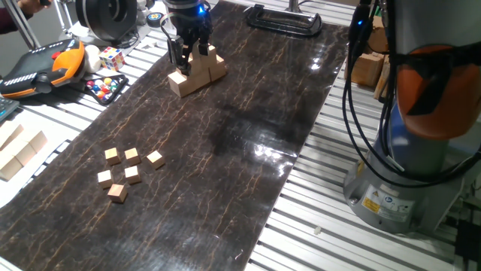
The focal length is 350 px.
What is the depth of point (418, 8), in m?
0.46
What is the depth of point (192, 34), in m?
0.76
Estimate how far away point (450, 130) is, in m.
0.49
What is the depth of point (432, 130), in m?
0.50
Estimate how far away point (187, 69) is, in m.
0.80
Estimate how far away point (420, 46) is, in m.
0.47
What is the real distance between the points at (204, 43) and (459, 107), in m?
0.56
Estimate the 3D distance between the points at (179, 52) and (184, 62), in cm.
3.6
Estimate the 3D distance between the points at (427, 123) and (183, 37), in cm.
50.3
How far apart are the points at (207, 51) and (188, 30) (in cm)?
11.3
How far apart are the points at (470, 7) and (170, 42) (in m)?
0.53
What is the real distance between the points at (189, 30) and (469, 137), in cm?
56.0
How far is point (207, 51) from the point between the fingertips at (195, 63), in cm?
4.4
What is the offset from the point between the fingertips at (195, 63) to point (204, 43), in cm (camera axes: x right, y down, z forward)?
2.2, -4.9, -0.2
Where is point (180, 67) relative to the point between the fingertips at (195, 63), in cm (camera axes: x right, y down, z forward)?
-2.8, 1.9, -5.1
